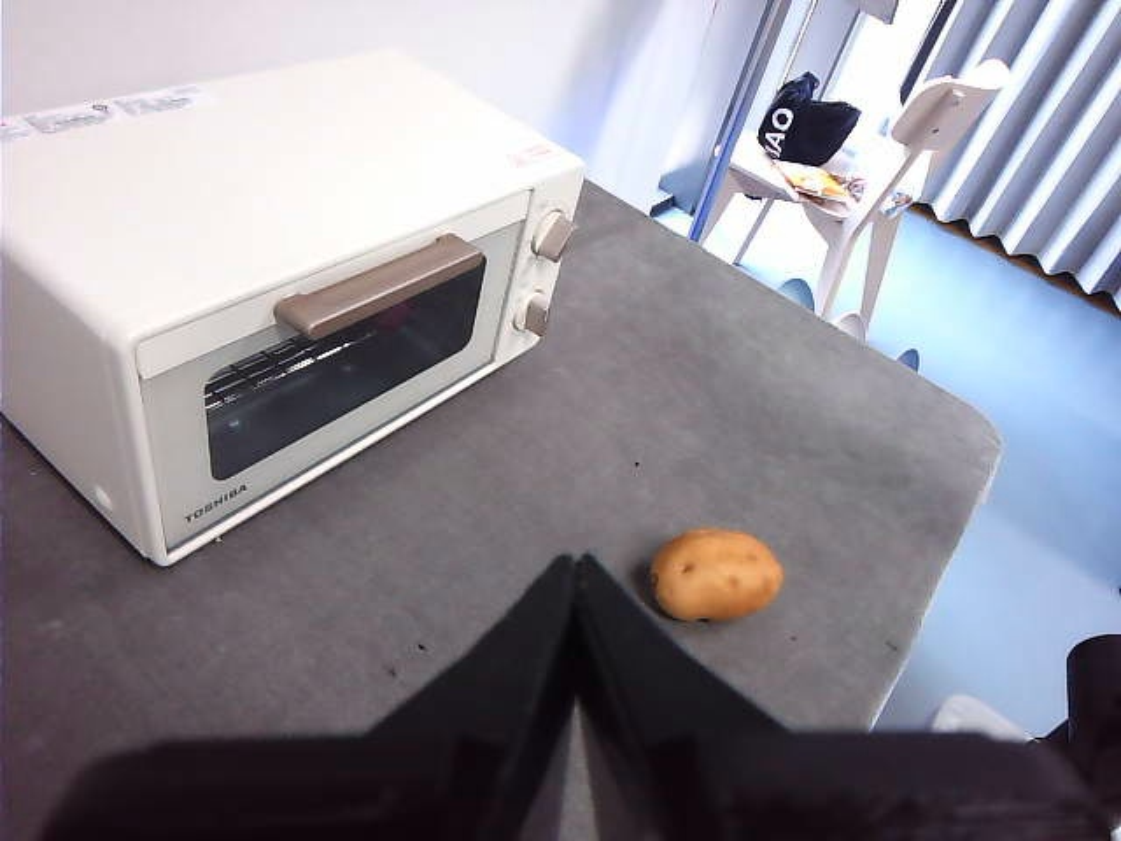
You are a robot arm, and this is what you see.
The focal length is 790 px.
- In a horizontally mirrored copy of this shot, the potato sits on which side of the taupe handle, right or left?
- left
- After img = np.fliplr(img), which side of the potato is the taupe handle on, right or left?
- right
- With y measured downward from the top of the image, whose center has the lower y number, the potato or the taupe handle?
- the taupe handle
